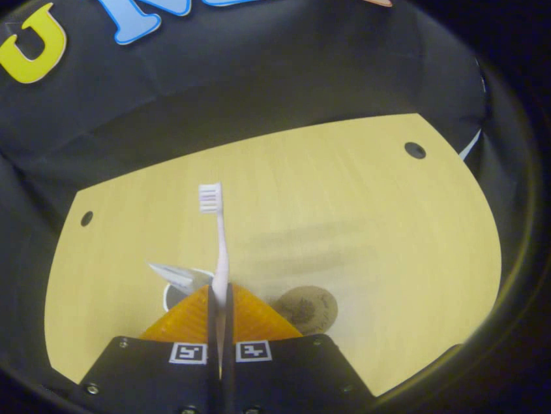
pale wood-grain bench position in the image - column 323, row 222
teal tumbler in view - no
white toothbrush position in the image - column 223, row 268
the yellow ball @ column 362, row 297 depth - not in view
